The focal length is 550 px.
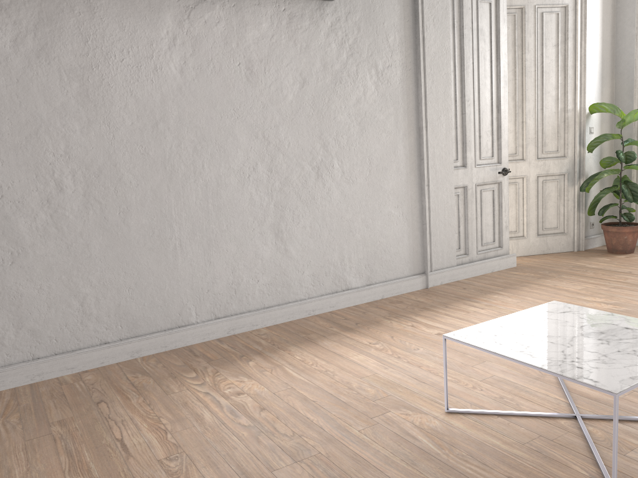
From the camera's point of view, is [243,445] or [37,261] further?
[37,261]

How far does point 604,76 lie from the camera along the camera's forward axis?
20.5 ft

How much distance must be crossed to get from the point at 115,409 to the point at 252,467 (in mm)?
1042

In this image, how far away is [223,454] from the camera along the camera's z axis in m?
2.44

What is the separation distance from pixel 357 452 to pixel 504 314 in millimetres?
2182

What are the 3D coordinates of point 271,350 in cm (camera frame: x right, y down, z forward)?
(-32, 72, 373)

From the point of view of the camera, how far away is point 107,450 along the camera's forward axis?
2.54 metres

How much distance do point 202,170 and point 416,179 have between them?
1.99 m

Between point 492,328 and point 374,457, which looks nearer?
point 374,457

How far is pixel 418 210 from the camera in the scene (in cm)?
498

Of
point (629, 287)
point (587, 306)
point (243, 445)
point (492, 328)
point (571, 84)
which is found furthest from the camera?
point (571, 84)

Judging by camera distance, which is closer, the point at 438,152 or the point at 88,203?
the point at 88,203

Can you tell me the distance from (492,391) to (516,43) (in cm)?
430

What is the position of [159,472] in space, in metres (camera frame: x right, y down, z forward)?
(-0.68, 0.97, 2.34)

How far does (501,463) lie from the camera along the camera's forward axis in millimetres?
2231

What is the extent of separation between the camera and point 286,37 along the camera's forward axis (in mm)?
4120

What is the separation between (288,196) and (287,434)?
6.92 ft

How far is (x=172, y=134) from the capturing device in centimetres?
375

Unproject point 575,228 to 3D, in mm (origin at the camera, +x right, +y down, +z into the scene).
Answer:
(2895, -170, 6238)

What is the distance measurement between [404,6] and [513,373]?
3178 millimetres

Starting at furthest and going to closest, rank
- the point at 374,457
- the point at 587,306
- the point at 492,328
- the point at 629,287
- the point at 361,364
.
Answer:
the point at 629,287 > the point at 587,306 > the point at 361,364 > the point at 492,328 > the point at 374,457

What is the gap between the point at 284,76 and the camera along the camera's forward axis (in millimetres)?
4147

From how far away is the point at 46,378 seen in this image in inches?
136
